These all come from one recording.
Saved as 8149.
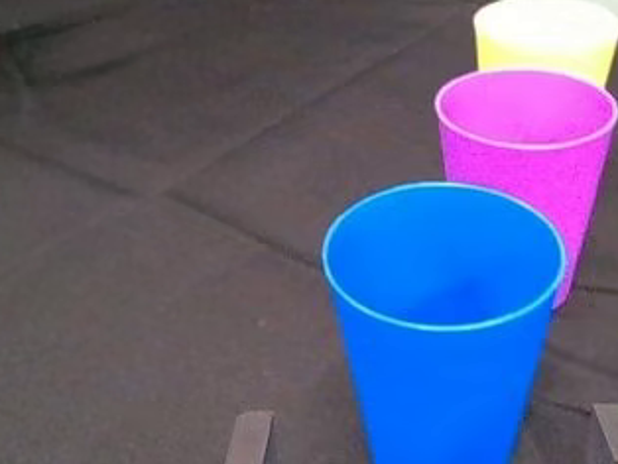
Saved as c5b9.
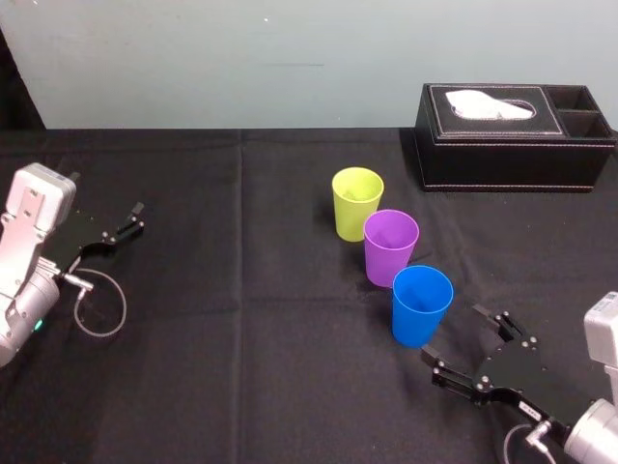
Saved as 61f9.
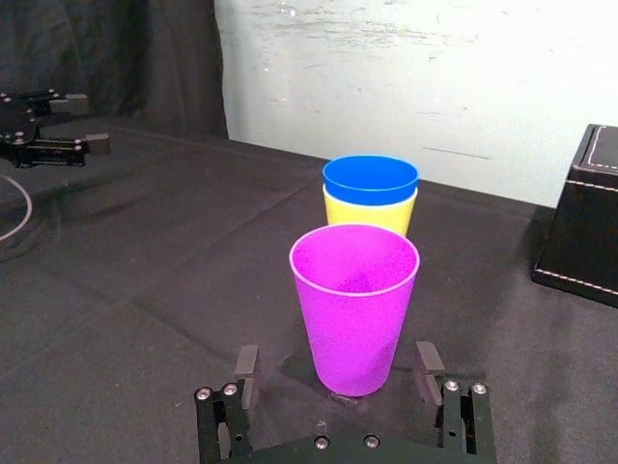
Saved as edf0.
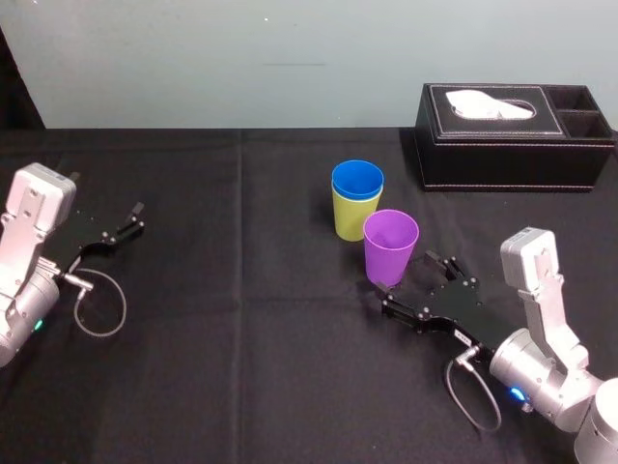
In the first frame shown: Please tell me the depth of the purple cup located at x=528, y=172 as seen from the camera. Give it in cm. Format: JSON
{"estimate_cm": 24.5}
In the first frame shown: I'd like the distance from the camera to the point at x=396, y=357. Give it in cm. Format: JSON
{"estimate_cm": 18.9}
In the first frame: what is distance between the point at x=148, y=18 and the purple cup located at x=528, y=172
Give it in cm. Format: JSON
{"estimate_cm": 42.3}
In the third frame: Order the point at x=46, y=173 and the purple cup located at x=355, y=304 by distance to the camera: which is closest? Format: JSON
{"estimate": "purple cup located at x=355, y=304"}
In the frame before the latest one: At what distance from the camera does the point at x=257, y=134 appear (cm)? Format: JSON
{"estimate_cm": 96.1}
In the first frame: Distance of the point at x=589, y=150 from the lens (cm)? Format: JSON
{"estimate_cm": 24.4}
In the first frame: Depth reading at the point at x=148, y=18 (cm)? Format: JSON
{"estimate_cm": 59.4}
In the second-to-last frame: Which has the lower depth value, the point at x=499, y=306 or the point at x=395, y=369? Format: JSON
{"estimate": "point at x=395, y=369"}
